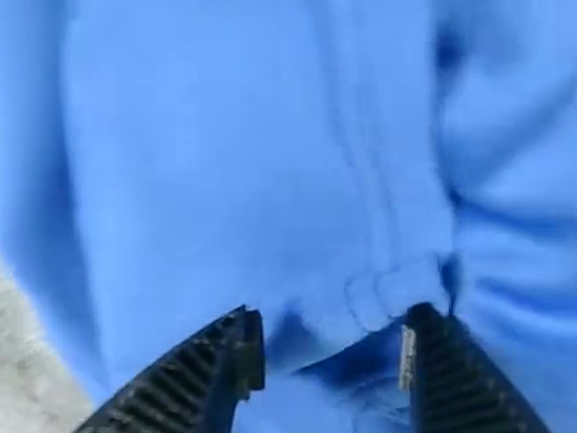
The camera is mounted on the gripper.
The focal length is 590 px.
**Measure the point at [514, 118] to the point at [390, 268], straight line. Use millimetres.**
about 40mm

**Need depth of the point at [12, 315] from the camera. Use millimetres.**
about 198mm

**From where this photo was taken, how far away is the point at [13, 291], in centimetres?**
about 19.1cm

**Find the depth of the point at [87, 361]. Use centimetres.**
about 16.6cm

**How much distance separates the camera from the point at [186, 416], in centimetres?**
about 9.8cm

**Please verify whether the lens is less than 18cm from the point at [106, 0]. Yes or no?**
yes

